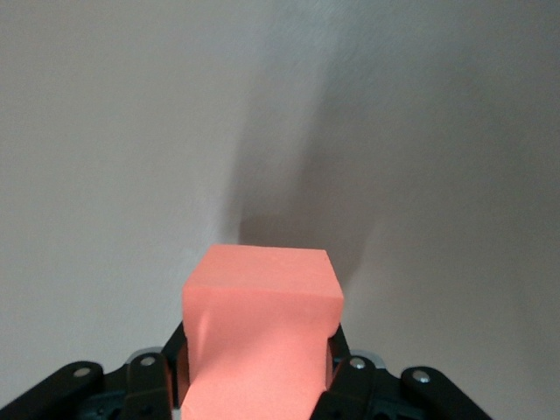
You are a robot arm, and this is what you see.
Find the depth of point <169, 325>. roughly 23.2 cm
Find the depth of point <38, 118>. roughly 21.8 cm
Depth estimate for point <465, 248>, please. roughly 21.2 cm
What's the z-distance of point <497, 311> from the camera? roughly 21.7 cm
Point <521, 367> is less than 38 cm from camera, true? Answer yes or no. yes
